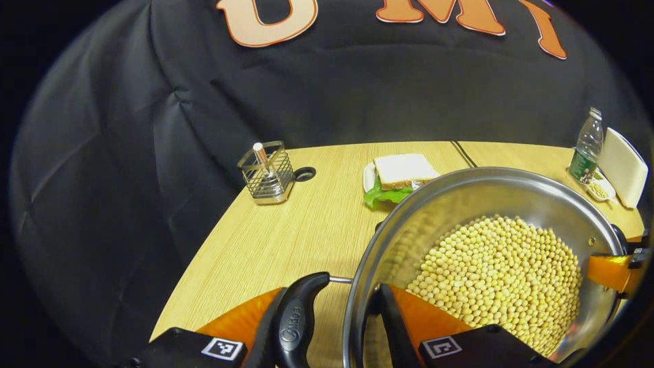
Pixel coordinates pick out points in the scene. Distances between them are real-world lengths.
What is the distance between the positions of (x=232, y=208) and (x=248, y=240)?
12.8 cm

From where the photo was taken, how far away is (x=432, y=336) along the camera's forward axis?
0.065 meters

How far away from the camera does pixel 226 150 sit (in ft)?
2.096

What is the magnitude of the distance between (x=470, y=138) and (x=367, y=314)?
640mm

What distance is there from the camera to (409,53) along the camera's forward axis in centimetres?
40.8

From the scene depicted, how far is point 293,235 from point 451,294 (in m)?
0.260

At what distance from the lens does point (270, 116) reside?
1.992 feet

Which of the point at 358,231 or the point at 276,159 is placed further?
the point at 276,159

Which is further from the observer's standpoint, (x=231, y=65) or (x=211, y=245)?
(x=231, y=65)

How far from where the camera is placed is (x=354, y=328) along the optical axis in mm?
90

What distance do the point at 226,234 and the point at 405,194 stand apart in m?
0.333

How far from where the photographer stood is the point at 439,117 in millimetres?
516

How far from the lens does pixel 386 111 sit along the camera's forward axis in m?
0.539

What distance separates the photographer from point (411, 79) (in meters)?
0.459

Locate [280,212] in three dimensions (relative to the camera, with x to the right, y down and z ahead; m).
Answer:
(-0.089, 0.062, 0.398)

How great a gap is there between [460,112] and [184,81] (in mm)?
812

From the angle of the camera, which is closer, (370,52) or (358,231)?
(358,231)

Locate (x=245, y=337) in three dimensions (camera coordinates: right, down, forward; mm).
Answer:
(-38, 80, 70)

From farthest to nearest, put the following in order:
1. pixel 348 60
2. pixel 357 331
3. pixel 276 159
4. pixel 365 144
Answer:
pixel 365 144 > pixel 348 60 > pixel 276 159 > pixel 357 331

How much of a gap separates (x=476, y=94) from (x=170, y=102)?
873mm

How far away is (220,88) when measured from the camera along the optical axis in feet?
1.753

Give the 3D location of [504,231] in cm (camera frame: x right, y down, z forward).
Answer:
(19.3, 5.6, 16.9)

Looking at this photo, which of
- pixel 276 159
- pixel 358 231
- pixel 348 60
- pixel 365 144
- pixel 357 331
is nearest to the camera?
pixel 357 331
